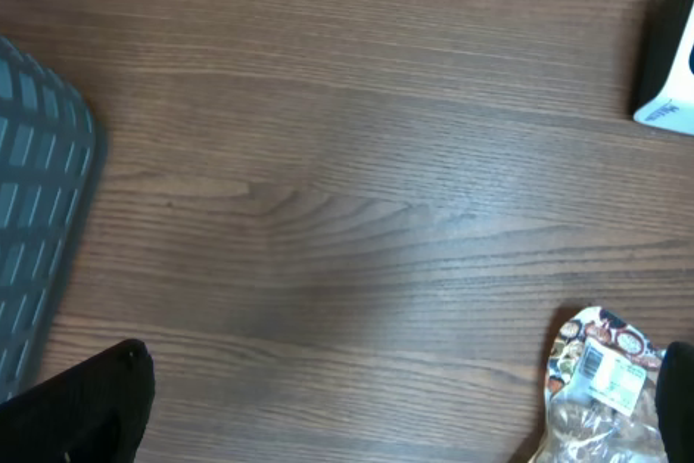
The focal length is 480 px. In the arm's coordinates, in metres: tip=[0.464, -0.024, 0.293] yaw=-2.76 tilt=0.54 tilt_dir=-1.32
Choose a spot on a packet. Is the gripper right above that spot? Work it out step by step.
Packet: pixel (604, 361)
Where the gripper would land: (368, 269)
Gap right in the image ~ 0.191 m
Gap up in the image ~ -0.071 m
Image right, in the arm's axes = (cos(yaw), sin(yaw)) = (cos(-2.76), sin(-2.76)) = (-0.928, -0.372)
Image up, in the arm's axes = (-sin(yaw), cos(yaw)) = (0.372, -0.928)
Move = gap right * image right + gap up * image up = 0.191 * (-0.928, -0.372) + (-0.071) * (0.372, -0.928) = (-0.204, -0.005) m
New position = tip + move = (0.464, -0.024) + (-0.204, -0.005) = (0.260, -0.029) m
Distance to move = sqrt((-0.204)**2 + (-0.005)**2) = 0.204 m
Lined up (within 0.02 m)? 0.204 >= 0.02, so no
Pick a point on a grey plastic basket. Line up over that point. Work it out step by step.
Grey plastic basket: pixel (15, 145)
Where the gripper would land: (368, 269)
Gap right in the image ~ -0.205 m
Gap up in the image ~ 0.076 m
Image right, in the arm's axes = (cos(yaw), sin(yaw)) = (cos(-2.76), sin(-2.76)) = (-0.928, -0.372)
Image up, in the arm's axes = (-sin(yaw), cos(yaw)) = (0.372, -0.928)
Move = gap right * image right + gap up * image up = -0.205 * (-0.928, -0.372) + 0.076 * (0.372, -0.928) = (0.219, 0.006) m
New position = tip + move = (0.464, -0.024) + (0.219, 0.006) = (0.683, -0.018) m
Distance to move = sqrt(0.219**2 + 0.006**2) = 0.219 m
Lined up already (within 0.02 m)? 0.219 >= 0.02, so no
